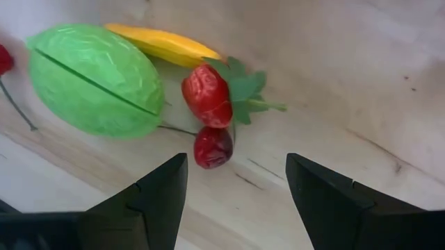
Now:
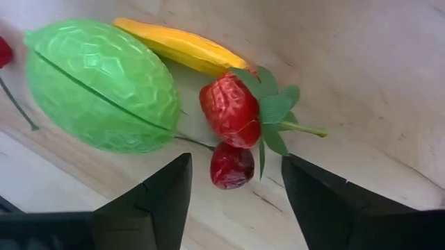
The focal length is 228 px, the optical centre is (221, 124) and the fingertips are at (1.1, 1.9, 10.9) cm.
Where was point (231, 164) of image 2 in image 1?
[211, 144]
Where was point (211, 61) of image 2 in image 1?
[189, 55]
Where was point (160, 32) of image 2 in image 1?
[146, 33]
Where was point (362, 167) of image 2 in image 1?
[326, 141]
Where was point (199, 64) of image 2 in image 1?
[180, 59]
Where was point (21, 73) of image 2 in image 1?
[22, 77]
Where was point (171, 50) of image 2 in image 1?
[155, 48]
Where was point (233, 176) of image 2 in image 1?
[213, 154]
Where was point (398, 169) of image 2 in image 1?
[357, 142]
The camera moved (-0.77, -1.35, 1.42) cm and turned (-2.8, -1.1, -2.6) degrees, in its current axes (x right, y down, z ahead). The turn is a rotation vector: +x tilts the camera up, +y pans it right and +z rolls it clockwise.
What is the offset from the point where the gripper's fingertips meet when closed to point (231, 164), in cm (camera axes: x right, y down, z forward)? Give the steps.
In image 1: (211, 144)
Lens distortion: small
Without the rotation = (211, 144) rotated by (2.8, 1.1, 2.6) degrees = (215, 132)
Parallax in y = 132 - 164 = -32 px
Pixels from centre = 132 - 124 = 8 px
Depth = (focal length * move down - pixels from centre * move ahead) / parallax = (228 * (-1.35) - 8 * 1.42) / (-32) = (-307.8 - 11.36) / (-32) = -319.16 / (-32) = 10.0 cm
Right of the camera = (x - centre x) * depth / focal length = (231 - 221) * 10.0 / 228 = 0.4 cm
Down from the camera = (y - centre y) * depth / focal length = (164 - 124) * 10.0 / 228 = 1.8 cm
Offset = (right, down, depth) - fingertips = (0.4, 1.8, 10.0) - (1.1, 1.9, 10.9) = (-0.7, -0.1, -0.9) cm
Is that point where the fingertips would close? yes
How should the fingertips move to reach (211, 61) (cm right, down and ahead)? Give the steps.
In image 1: (189, 55)
Lens distortion: small
Without the rotation = (189, 55) rotated by (2.8, 1.1, 2.6) degrees = (196, 42)
Parallax in y = 42 - 61 = -19 px
Pixels from centre = 42 - 124 = -82 px
Depth = (focal length * move down - pixels from centre * move ahead) / parallax = (228 * (-1.35) - (-82) * 1.42) / (-19) = (-307.8 - (-116.44)) / (-19) = -191.36 / (-19) = 10.1 cm
Right of the camera = (x - centre x) * depth / focal length = (211 - 221) * 10.1 / 228 = -0.4 cm
Down from the camera = (y - centre y) * depth / focal length = (61 - 124) * 10.1 / 228 = -2.8 cm
Offset = (right, down, depth) - fingertips = (-0.4, -2.8, 10.1) - (1.1, 1.9, 10.9) = (-1.5, -4.7, -0.8) cm
Is that point where the fingertips would close? no
